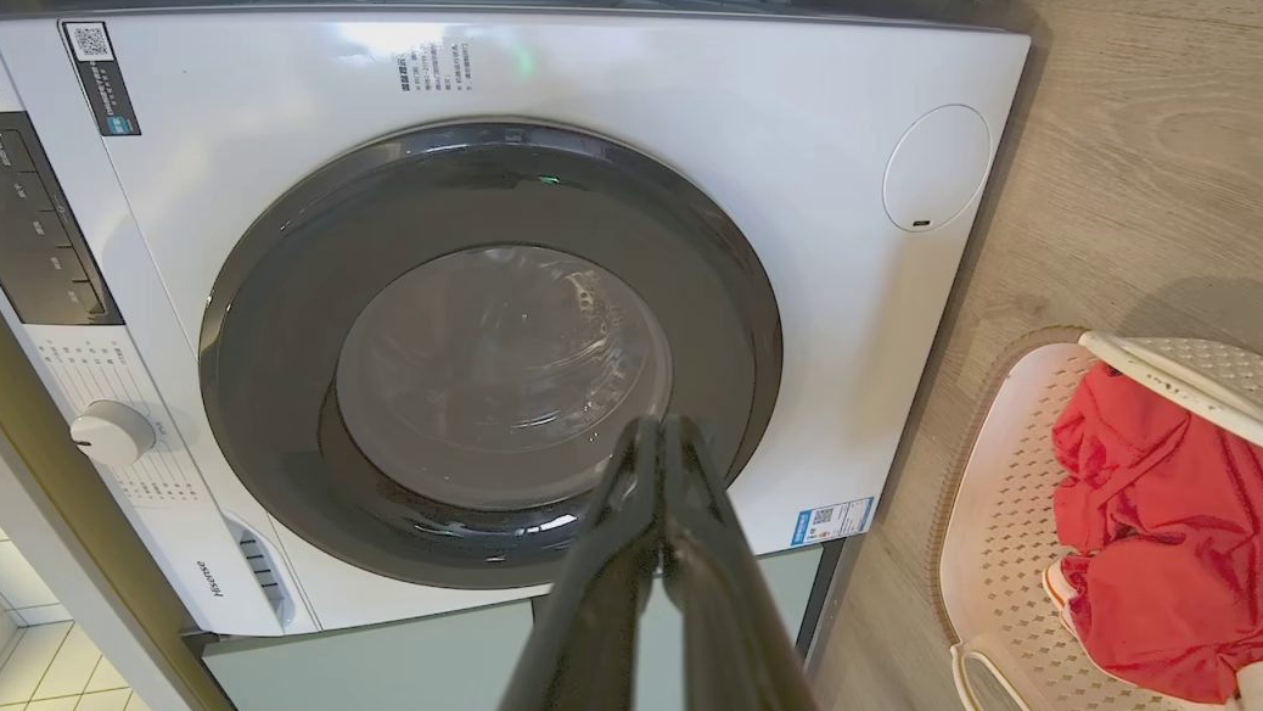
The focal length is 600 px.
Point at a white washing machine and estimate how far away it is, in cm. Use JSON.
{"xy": [391, 241], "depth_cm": 43.4}
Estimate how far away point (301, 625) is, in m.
0.646
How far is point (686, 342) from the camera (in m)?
0.548
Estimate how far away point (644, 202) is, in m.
0.450
